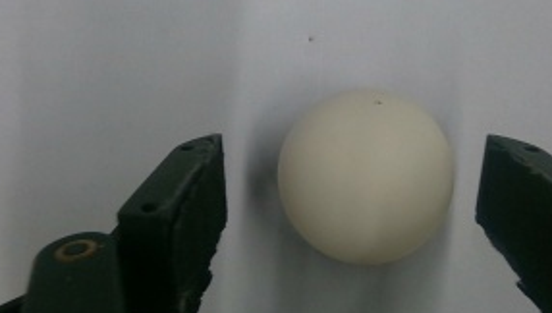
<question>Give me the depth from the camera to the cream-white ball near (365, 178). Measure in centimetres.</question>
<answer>8.3 cm.</answer>
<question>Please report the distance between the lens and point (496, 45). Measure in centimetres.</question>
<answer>11.4 cm.</answer>
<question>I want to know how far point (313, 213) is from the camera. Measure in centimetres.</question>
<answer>9.0 cm.</answer>
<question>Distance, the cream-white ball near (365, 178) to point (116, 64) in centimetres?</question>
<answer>8.5 cm.</answer>
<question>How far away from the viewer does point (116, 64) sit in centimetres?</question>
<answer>12.8 cm.</answer>
